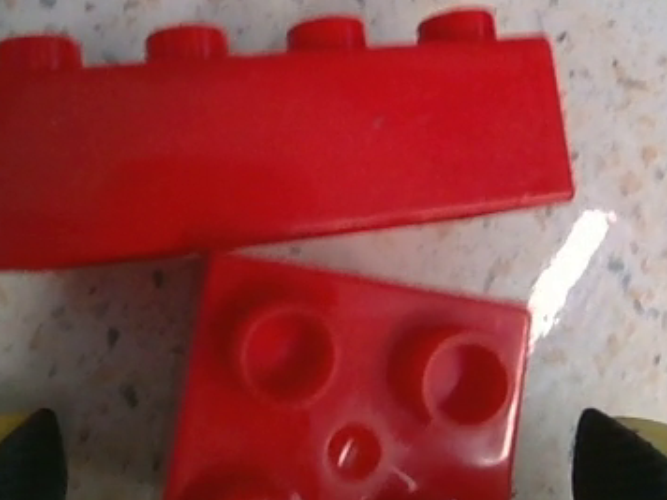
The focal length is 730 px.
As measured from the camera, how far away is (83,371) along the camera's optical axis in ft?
0.324

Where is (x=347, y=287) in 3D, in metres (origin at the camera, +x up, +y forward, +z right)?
(-0.003, 0.067, 0.001)

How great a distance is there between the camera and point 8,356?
97 mm

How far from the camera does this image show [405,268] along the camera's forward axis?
10.9 centimetres

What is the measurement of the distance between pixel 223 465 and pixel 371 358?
1.6 cm

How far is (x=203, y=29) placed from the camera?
75 millimetres

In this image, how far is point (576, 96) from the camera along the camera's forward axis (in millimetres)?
116

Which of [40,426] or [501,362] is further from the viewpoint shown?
[40,426]

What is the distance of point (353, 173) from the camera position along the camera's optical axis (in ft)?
0.245

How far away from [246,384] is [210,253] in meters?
0.012

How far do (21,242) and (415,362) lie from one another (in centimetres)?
3.8

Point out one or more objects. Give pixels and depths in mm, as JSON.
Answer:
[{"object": "square red brick", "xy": [347, 441], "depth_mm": 67}, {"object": "long red brick", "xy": [255, 139], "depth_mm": 73}]

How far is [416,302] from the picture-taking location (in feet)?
0.226

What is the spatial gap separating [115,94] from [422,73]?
0.032m

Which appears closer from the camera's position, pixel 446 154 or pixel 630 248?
pixel 446 154

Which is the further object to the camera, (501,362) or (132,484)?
(132,484)

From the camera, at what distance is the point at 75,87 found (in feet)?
0.226

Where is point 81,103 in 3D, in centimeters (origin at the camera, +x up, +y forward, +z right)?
(1.4, 6.9, -2.4)
